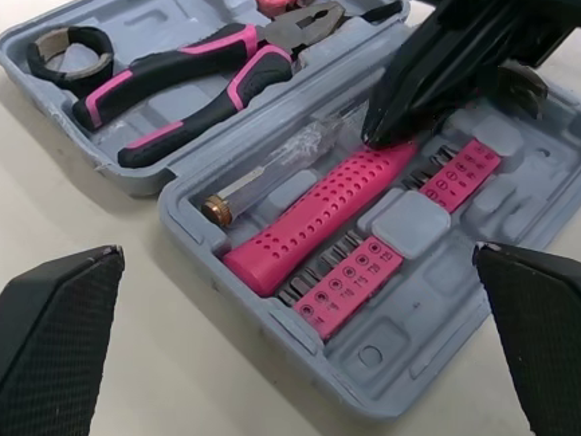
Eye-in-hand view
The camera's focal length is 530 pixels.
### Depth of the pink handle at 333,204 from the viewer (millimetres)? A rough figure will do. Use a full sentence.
The distance between the lens and the pink handle at 333,204 is 207 millimeters.

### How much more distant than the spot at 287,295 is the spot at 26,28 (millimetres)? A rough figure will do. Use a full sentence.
The offset in depth of the spot at 26,28 relative to the spot at 287,295 is 59 millimeters.

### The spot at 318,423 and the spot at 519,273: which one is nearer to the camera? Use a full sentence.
Between the spot at 318,423 and the spot at 519,273, the lens is nearest to the spot at 519,273.

